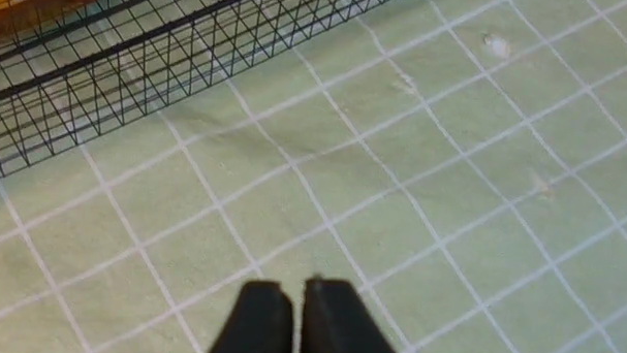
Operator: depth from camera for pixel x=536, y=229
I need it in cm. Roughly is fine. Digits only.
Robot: 55
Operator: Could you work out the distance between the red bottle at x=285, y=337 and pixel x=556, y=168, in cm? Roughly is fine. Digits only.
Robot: not in the image
